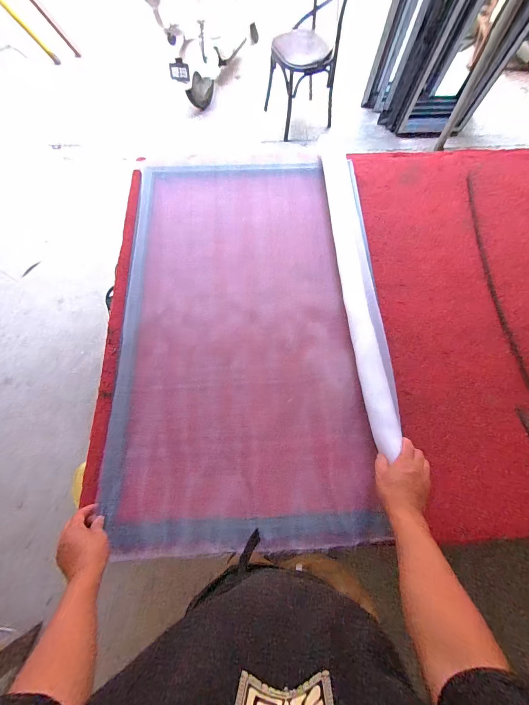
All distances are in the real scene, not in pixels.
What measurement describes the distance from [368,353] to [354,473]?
0.30 metres

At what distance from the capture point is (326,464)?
698mm

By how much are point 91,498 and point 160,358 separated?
0.36 metres

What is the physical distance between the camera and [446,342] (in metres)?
0.82

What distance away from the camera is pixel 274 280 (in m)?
0.90

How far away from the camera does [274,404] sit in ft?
2.54

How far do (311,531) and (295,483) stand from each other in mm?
104

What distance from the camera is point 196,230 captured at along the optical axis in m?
0.97

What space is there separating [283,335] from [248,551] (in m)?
0.53

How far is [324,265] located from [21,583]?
1.98 metres

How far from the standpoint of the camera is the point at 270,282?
0.90 metres

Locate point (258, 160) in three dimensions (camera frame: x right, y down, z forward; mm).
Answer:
(-19, -674, 1086)

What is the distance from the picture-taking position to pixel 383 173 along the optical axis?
1.05 metres

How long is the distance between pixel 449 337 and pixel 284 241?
1.858 feet

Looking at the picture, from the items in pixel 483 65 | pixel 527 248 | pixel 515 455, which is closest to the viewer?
pixel 515 455

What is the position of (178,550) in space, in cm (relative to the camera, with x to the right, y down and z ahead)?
(-18.4, 42.8, 63.0)

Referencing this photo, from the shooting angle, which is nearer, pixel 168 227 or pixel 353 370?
pixel 353 370

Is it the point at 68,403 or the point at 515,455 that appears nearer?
the point at 515,455

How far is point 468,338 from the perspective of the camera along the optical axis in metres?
0.84

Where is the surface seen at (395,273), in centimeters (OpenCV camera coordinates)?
(40.5, -24.1, 91.9)

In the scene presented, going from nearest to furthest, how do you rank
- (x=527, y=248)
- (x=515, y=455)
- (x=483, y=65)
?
(x=515, y=455) → (x=527, y=248) → (x=483, y=65)

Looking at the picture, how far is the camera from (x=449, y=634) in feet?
1.20
